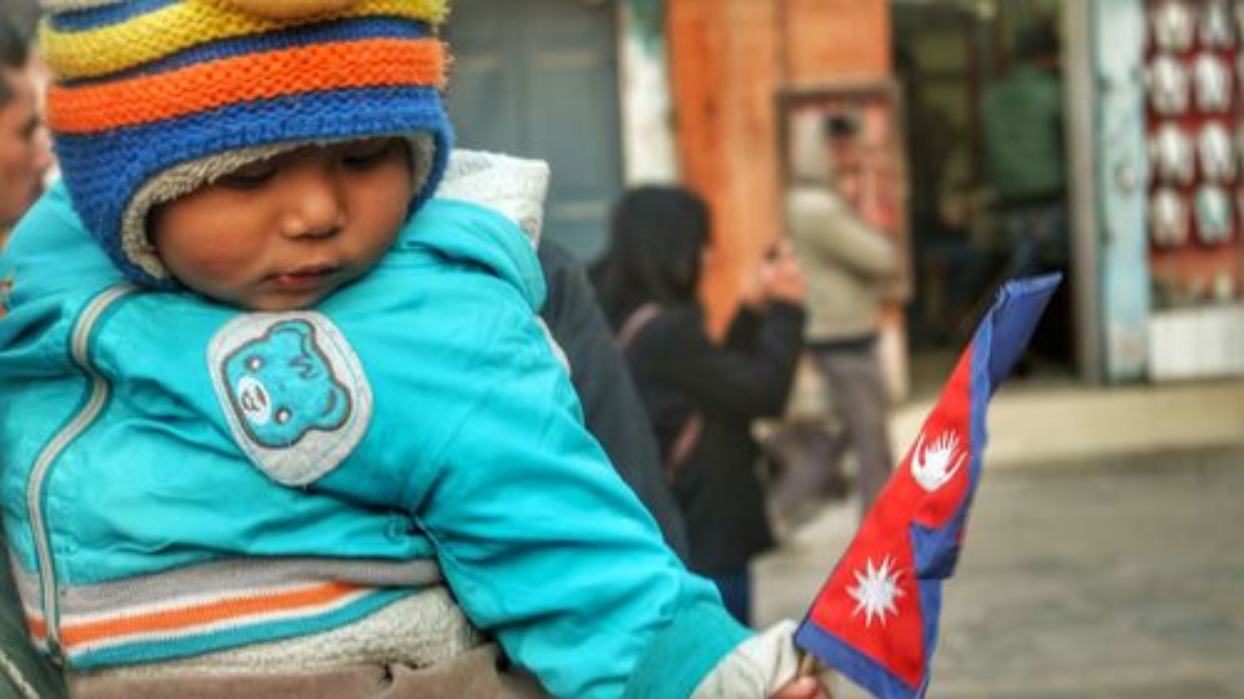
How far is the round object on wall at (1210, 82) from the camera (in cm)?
1189.1
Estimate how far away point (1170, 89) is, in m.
11.836
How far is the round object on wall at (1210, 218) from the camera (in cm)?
1202.3
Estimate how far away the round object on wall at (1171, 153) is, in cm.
1194.5
